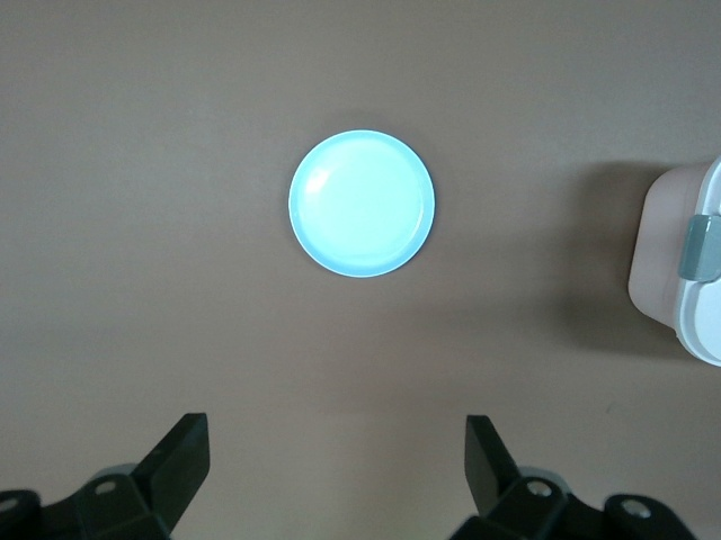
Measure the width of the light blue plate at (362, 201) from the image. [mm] 186 millimeters
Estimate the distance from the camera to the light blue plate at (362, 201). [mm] 569 millimeters
